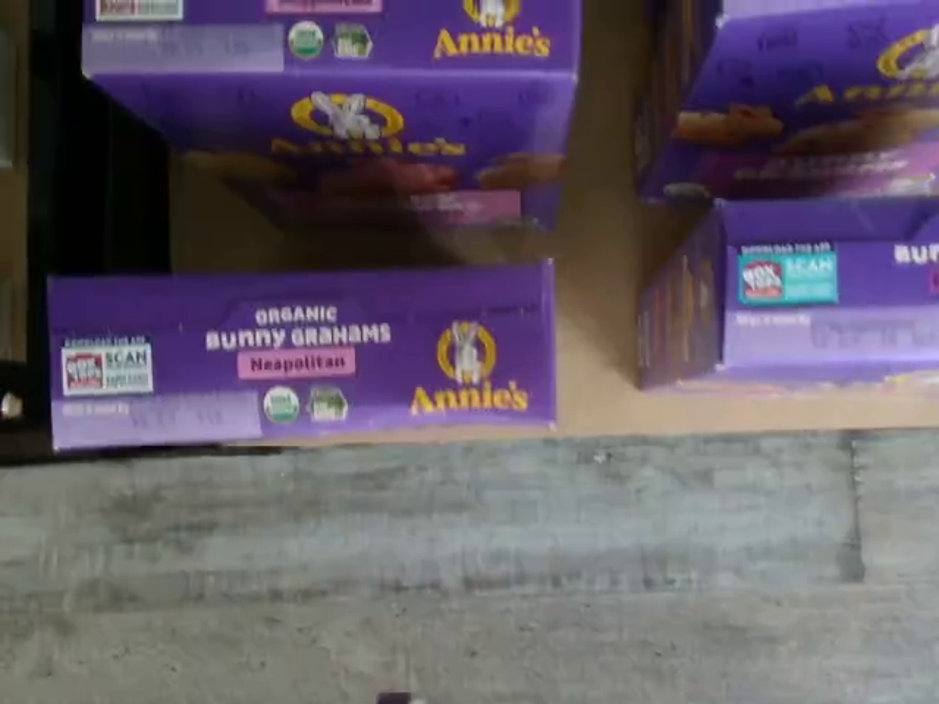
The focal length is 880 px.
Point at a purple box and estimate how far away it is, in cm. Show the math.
Pixel: (165, 360)
Edges: (51, 364), (553, 346)
Size in pixels = √((553 − 51)² + (364 − 346)²) = 502 px
Actual size ≈ 13.5 cm
Depth = focal length × actual size / size in pixels = 880 × 13.5 / 502 = 23.7 cm
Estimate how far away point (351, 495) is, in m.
0.508
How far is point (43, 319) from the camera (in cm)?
37.4
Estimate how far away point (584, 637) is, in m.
0.491
